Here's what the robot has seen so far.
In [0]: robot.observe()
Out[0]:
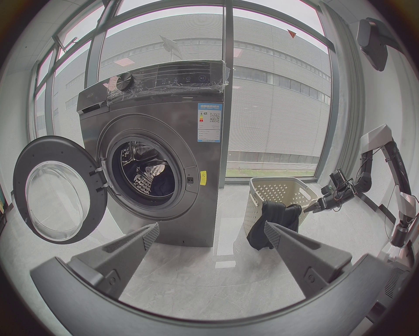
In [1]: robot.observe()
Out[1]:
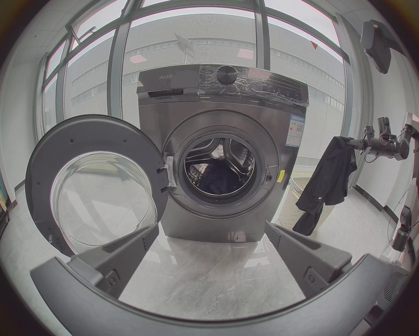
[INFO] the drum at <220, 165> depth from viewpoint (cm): 70.2
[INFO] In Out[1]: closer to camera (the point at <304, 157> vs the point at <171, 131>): point at <171, 131>
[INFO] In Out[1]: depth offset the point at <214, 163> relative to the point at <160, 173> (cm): 34.1
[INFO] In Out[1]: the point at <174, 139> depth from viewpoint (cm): 37.4
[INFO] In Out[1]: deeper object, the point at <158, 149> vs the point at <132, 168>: point at <158, 149>
